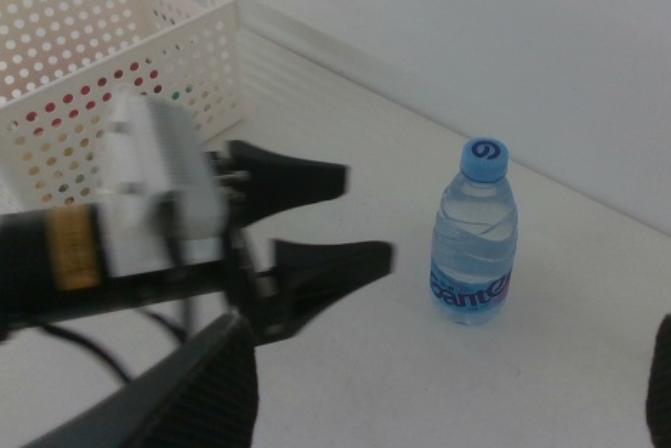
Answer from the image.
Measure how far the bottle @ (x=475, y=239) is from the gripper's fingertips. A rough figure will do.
33 cm

